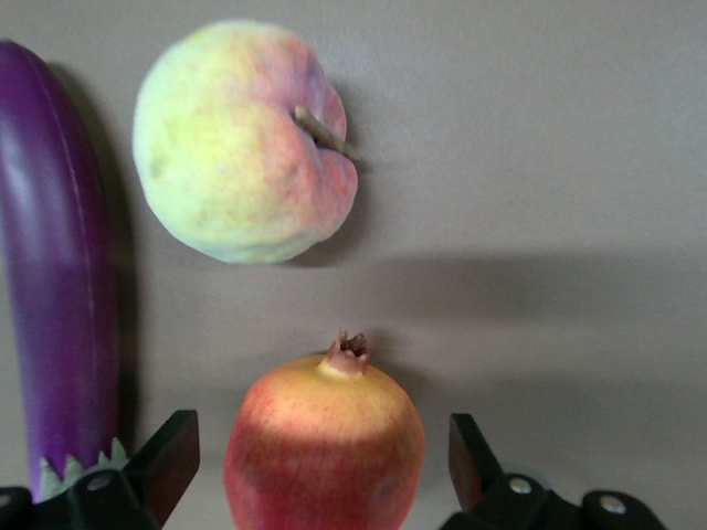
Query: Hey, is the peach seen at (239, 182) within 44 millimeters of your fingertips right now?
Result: no
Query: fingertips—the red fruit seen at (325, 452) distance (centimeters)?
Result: 2.7 centimeters
